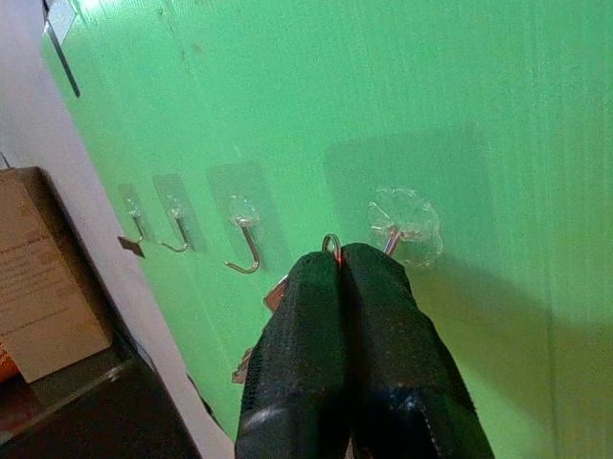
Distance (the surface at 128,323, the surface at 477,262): 82.2 centimeters
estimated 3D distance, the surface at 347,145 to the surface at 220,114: 7.0 centimeters
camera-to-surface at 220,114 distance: 16.0 centimeters
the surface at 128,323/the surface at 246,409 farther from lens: the surface at 128,323
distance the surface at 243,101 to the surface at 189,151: 6.7 centimeters
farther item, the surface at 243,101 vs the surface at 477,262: the surface at 243,101
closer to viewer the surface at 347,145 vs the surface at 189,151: the surface at 347,145
